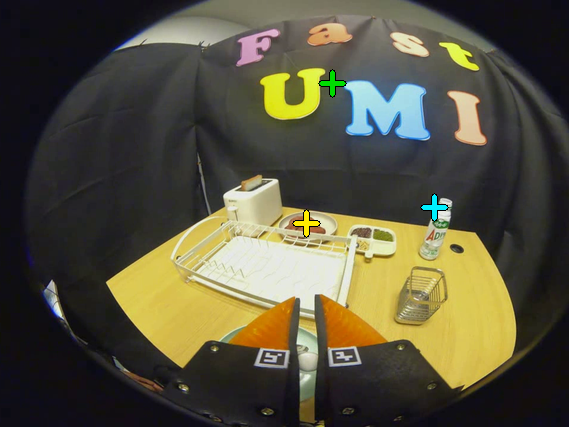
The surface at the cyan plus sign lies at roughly 65.8 cm from the camera.
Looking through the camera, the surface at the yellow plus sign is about 68.8 cm away.
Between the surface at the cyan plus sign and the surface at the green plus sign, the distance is 76.8 cm.
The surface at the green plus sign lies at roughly 63.4 cm from the camera.
